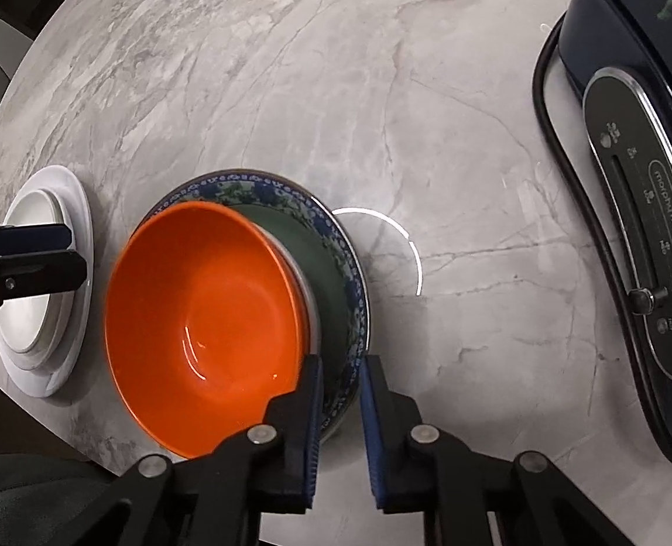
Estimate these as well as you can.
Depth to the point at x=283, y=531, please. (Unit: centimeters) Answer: 19.2 centimeters
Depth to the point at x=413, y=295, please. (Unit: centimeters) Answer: 19.3 centimeters
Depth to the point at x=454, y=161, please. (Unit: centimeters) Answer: 19.6 centimeters
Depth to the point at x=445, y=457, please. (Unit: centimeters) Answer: 6.9 centimeters
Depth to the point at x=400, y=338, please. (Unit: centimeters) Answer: 19.2 centimeters
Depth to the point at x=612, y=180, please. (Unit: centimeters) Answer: 13.9 centimeters
